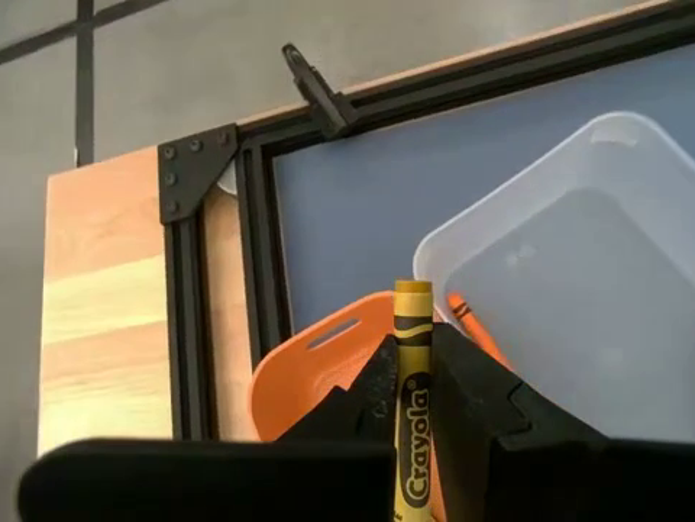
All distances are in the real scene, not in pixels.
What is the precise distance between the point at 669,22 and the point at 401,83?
156 mm

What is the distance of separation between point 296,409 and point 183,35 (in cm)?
160.3

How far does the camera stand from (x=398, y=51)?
1.31 m

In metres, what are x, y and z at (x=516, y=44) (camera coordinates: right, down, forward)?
(0.105, -0.135, 0.291)

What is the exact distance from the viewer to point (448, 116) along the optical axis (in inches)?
11.92

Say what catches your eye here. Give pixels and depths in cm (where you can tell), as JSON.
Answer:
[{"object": "clear tray", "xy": [605, 247]}, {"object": "yellow crayon", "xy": [413, 380], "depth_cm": 9.0}]

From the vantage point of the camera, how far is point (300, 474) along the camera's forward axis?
0.03 metres

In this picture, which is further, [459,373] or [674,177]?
[674,177]

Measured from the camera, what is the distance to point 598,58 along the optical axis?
28.0 centimetres

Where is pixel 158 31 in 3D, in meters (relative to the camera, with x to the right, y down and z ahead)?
(-0.637, -0.773, 1.578)

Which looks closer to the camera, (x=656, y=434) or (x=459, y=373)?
(x=459, y=373)

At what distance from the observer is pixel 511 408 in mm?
66

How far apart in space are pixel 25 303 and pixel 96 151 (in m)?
0.52

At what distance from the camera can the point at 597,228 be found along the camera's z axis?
26.4 cm

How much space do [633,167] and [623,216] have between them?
0.03 m

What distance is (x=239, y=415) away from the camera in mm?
286

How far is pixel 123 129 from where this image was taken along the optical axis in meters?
1.51

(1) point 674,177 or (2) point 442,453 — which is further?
(1) point 674,177
